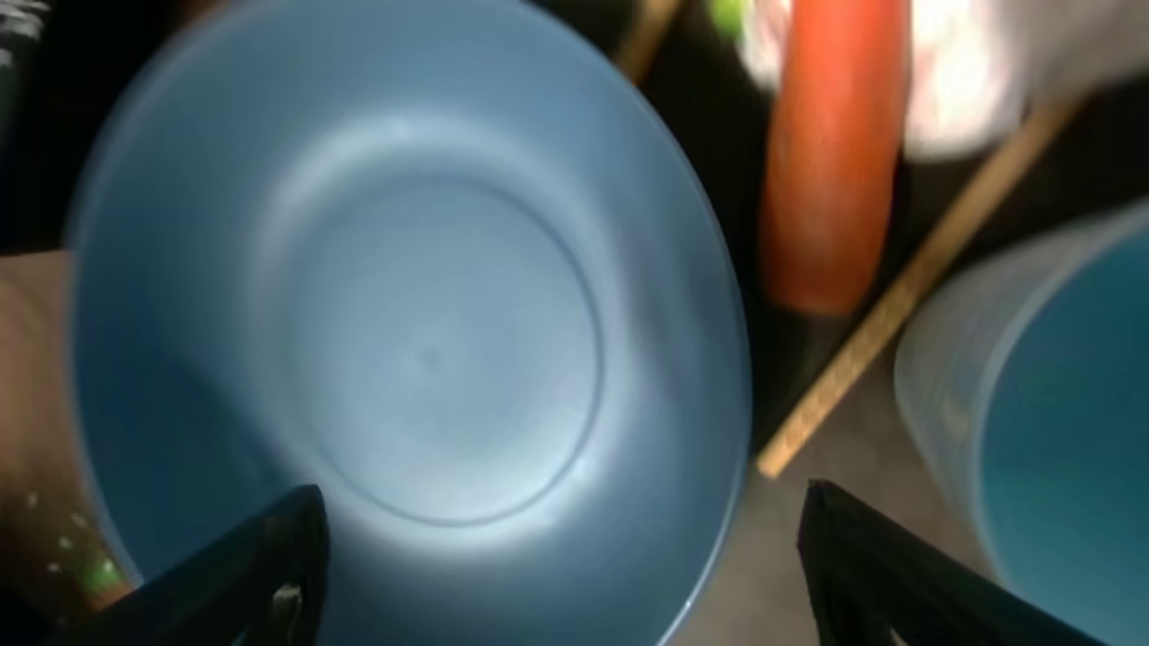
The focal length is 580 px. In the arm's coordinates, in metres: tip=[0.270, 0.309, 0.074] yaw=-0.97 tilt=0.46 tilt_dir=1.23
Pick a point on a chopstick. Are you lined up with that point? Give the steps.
Chopstick: at (916, 286)
Going straight down, the gripper lands at: (642, 428)
Offset right in the image ~ 0.068 m
Offset up in the image ~ 0.042 m
Image right, in the arm's axes = (cos(yaw), sin(yaw)) = (cos(-0.97), sin(-0.97)) = (0.565, -0.825)
Image up, in the arm's axes = (-sin(yaw), cos(yaw)) = (0.825, 0.565)
Move = offset right * image right + offset up * image up = 0.068 * (0.565, -0.825) + 0.042 * (0.825, 0.565) = (0.073, -0.032) m
Goal = tip + move = (0.270, 0.309) + (0.073, -0.032) = (0.343, 0.277) m
Length of the move = sqrt(0.073**2 + (-0.032)**2) = 0.080 m
Lined up (within 0.02 m)? 0.080 >= 0.02, so no
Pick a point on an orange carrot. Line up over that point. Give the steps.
Orange carrot: at (830, 162)
Going straight down, the gripper lands at: (642, 428)
Offset right in the image ~ 0.045 m
Offset up in the image ~ 0.070 m
Image right, in the arm's axes = (cos(yaw), sin(yaw)) = (cos(-0.97), sin(-0.97)) = (0.565, -0.825)
Image up, in the arm's axes = (-sin(yaw), cos(yaw)) = (0.825, 0.565)
Move = offset right * image right + offset up * image up = 0.045 * (0.565, -0.825) + 0.070 * (0.825, 0.565) = (0.083, 0.002) m
Goal = tip + move = (0.270, 0.309) + (0.083, 0.002) = (0.353, 0.311) m
Length of the move = sqrt(0.083**2 + 0.002**2) = 0.083 m
Already lined up (within 0.02 m)? 0.083 >= 0.02, so no
